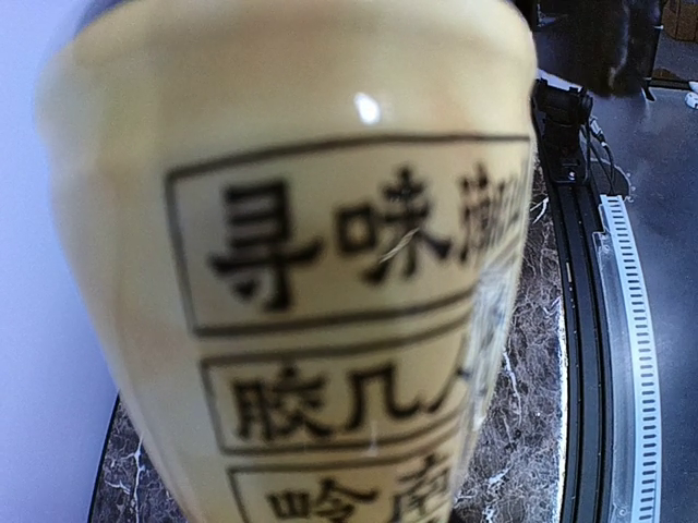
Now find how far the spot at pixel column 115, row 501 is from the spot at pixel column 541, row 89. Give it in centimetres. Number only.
94.8
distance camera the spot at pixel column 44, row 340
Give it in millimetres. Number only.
468
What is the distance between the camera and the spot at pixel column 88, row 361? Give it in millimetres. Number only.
547
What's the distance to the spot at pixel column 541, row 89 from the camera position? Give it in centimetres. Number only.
46.1
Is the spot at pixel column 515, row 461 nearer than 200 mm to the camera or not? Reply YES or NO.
NO
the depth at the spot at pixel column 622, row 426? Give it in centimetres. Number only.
32.0
